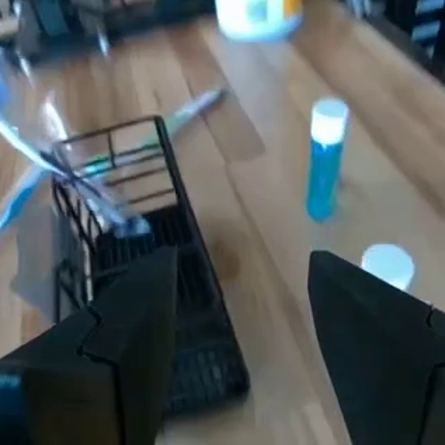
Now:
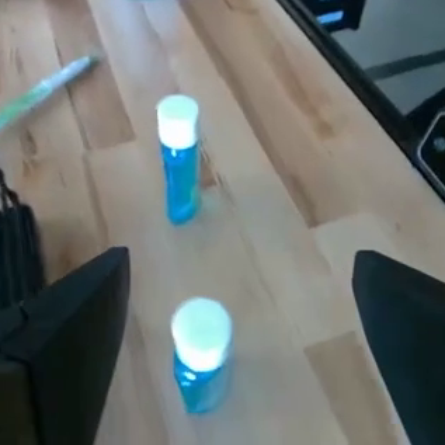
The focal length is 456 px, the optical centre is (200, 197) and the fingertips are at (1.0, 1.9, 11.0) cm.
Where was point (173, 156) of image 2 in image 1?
[323, 150]
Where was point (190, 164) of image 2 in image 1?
[335, 160]
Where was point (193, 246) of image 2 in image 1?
[335, 238]
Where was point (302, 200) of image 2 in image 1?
[433, 199]
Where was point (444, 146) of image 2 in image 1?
out of view
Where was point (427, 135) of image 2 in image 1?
out of view
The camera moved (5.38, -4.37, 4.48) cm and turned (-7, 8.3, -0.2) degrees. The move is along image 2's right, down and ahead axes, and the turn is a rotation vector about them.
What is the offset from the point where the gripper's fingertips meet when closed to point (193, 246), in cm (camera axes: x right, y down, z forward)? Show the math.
In image 1: (335, 238)
Lens distortion: small
Without the rotation = (335, 238) rotated by (7, -8.3, 0.2) degrees = (265, 182)
Parallax in x = 265 - 193 = 72 px
Pixels from centre = 265 - 200 = 65 px
Depth = (focal length * move right - pixels from centre * move ahead) / parallax = (456 * 5.38 - 65 * 4.48) / 72 = (2453.28 - 291.2) / 72 = 2162.08 / 72 = 30.0 cm
Right of the camera = (x - centre x) * depth / focal length = (193 - 200) * 30.0 / 456 = -0.5 cm
Down from the camera = (y - centre y) * depth / focal length = (246 - 197) * 30.0 / 456 = 3.2 cm
From the fingertips = (right, down, depth) - fingertips = (-0.5, 3.2, 30.0) - (1.0, 1.9, 11.0) = (-1.5, 1.3, 19.0) cm
Between the fingers? no
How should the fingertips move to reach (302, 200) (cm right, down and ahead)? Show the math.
In image 1: (433, 199)
Lens distortion: small
Without the rotation = (433, 199) rotated by (7, -8.3, 0.2) degrees = (356, 145)
Parallax in y = 145 - 200 = -55 px
Pixels from centre = 145 - 197 = -52 px
Depth = (focal length * move down - pixels from centre * move ahead) / parallax = (456 * (-4.37) - (-52) * 4.48) / (-55) = (-1992.72 - (-232.96)) / (-55) = -1759.76 / (-55) = 32.0 cm
Right of the camera = (x - centre x) * depth / focal length = (302 - 200) * 32.0 / 456 = 7.2 cm
Down from the camera = (y - centre y) * depth / focal length = (200 - 197) * 32.0 / 456 = 0.2 cm
From the fingertips = (right, down, depth) - fingertips = (7.2, 0.2, 32.0) - (1.0, 1.9, 11.0) = (6.2, -1.7, 21.0) cm
Between the fingers? no
